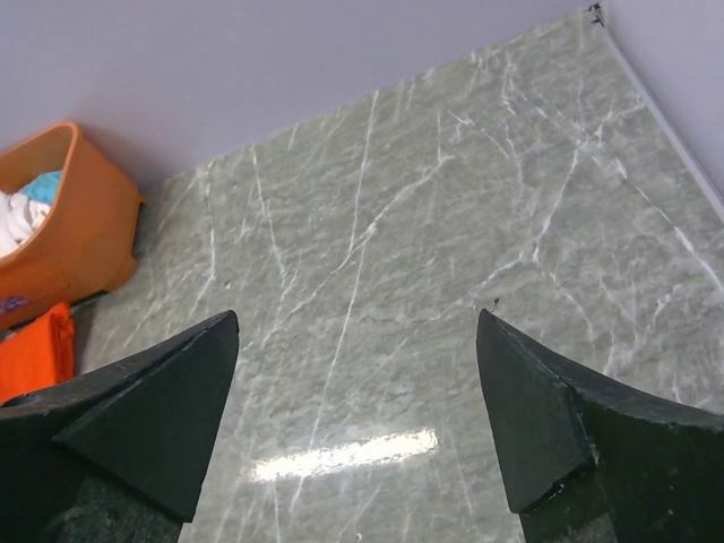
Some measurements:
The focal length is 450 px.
From the camera, the spot at pixel (320, 517) is more distant than the spot at pixel (605, 459) by 391mm.
Out of the spot at pixel (370, 155) and the spot at pixel (493, 432), the one further from the camera is the spot at pixel (370, 155).
The 3D distance between the spot at pixel (320, 517) and the spot at pixel (576, 241) comes to 403mm.
Measured from the camera, the spot at pixel (576, 241) is 491mm away.
The segment joining the spot at pixel (370, 155) and the spot at pixel (493, 432) has a length of 587mm.
The distance from the camera to the spot at pixel (264, 296) is 623mm.
The spot at pixel (609, 70) is at a depth of 580mm.
